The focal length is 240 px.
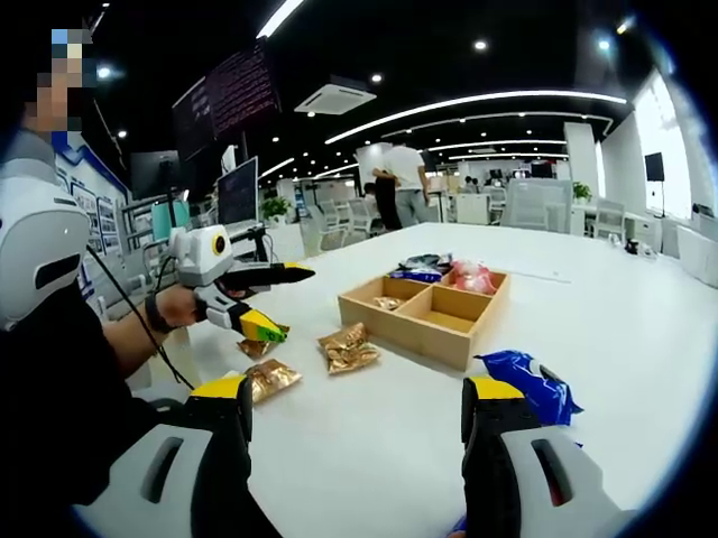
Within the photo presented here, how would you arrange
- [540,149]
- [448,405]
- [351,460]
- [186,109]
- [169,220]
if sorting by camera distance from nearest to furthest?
[351,460] < [448,405] < [186,109] < [169,220] < [540,149]

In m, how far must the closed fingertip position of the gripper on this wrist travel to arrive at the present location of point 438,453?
0.103

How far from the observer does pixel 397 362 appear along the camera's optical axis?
26.0 centimetres

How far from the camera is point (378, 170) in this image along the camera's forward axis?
2.752m

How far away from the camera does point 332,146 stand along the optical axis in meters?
4.876

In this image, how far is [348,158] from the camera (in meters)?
4.996

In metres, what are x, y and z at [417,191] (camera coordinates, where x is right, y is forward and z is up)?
(0.743, 2.726, 1.014)

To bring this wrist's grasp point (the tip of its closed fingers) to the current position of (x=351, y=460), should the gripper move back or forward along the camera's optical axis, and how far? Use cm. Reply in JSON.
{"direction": "forward", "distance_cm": 1.9}

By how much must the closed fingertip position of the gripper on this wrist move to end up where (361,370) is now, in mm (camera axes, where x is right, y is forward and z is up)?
(-6, 129, -57)

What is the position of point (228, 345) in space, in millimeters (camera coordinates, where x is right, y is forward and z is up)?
(-210, 330, -118)

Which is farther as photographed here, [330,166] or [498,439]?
[330,166]

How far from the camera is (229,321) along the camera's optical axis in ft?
0.736

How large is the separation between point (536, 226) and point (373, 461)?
4.500ft

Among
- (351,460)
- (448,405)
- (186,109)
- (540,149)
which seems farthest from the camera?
(540,149)

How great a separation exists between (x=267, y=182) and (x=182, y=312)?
5684 mm

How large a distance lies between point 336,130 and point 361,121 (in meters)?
0.680

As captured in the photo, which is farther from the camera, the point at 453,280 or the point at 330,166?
the point at 330,166

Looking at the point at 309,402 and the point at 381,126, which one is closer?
the point at 309,402

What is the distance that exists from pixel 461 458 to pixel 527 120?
6416 millimetres

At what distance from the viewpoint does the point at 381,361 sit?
26.7 cm

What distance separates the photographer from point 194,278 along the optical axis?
9.58 inches

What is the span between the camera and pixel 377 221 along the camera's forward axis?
12.126 feet

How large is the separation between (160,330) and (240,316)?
161 millimetres

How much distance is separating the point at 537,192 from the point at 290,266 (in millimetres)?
1372

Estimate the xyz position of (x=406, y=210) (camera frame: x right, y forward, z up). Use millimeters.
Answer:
(617, 2855, 794)

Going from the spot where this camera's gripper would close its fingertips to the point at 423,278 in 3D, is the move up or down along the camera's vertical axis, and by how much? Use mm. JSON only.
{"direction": "up", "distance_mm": 47}

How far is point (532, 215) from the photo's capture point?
1.035 meters
